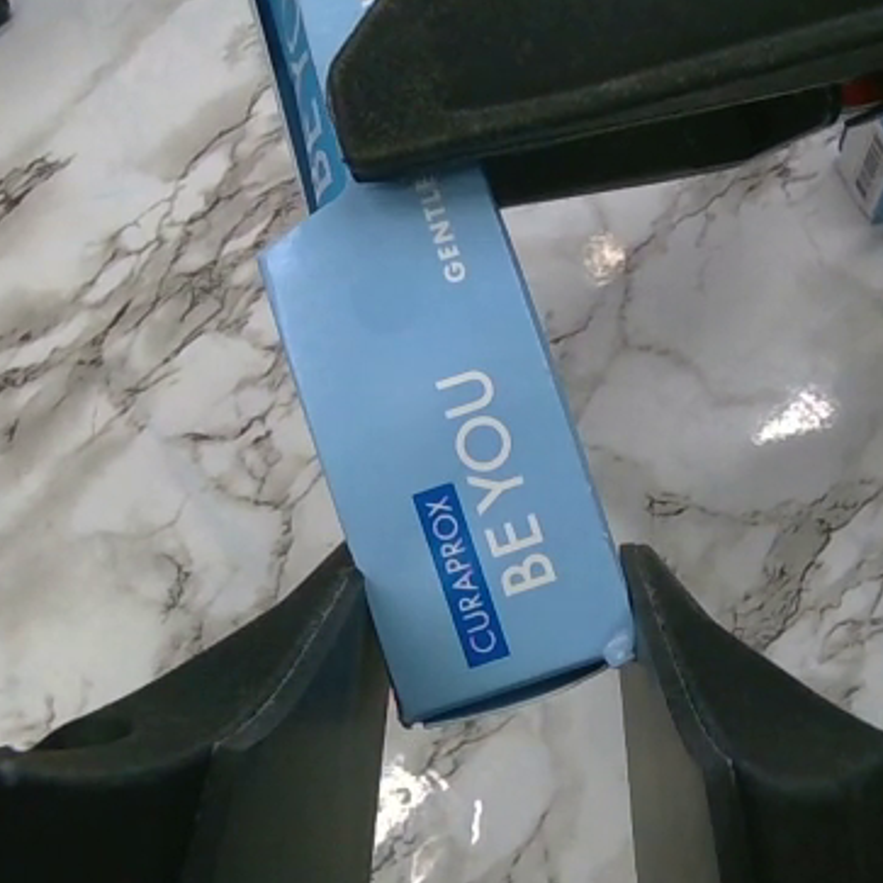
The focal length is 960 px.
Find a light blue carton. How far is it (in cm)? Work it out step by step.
Pixel: (448, 453)
Opposite edges: (273, 304), (505, 230)
Size in pixels = sqrt((505 - 273)**2 + (304 - 230)**2) = 244 px
True size ~ 3.1 cm
Distance = focal length * true size / size in pixels = 960 * 3.1 / 244 = 12.2 cm
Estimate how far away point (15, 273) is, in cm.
34.1
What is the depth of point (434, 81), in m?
0.11
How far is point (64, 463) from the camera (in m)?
0.31
